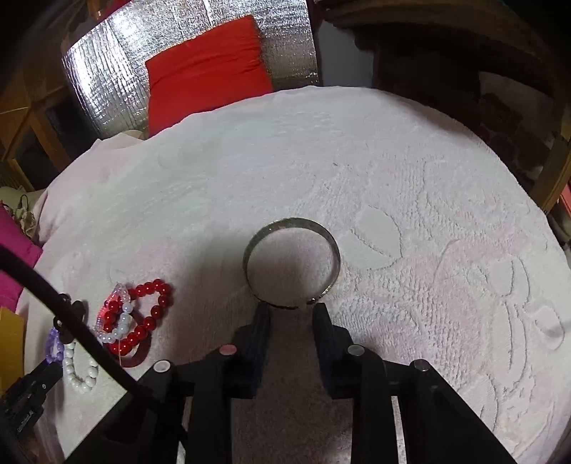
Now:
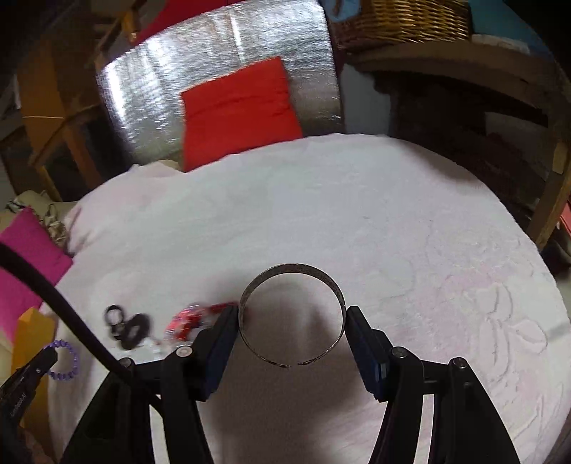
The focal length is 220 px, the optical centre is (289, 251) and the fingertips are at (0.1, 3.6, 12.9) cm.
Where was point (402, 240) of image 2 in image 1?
[387, 190]
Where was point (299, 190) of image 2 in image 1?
[260, 139]
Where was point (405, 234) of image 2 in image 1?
[390, 183]
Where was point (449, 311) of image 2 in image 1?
[454, 290]
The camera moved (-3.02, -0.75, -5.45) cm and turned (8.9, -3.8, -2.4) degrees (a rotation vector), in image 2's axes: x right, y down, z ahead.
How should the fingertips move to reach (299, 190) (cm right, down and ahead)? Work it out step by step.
In image 1: (260, 139)
Lens distortion: too large to triangulate
Depth ≈ 32.4 cm
Right of the camera ≈ 1.6 cm
Down from the camera ≈ -9.2 cm
From the fingertips = (right, down, depth) − fingertips = (1.6, -9.2, 32.4) − (0.1, 3.6, 12.9) = (1.5, -12.8, 19.5) cm
Between the fingers? no
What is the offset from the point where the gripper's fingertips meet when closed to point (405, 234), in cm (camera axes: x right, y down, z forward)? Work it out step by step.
In image 1: (390, 183)
Lens distortion: too large to triangulate
Depth ≈ 22.4 cm
Right of the camera ≈ 13.2 cm
Down from the camera ≈ -1.9 cm
From the fingertips = (right, down, depth) − fingertips = (13.2, -1.9, 22.4) − (0.1, 3.6, 12.9) = (13.1, -5.5, 9.5) cm
Between the fingers? no
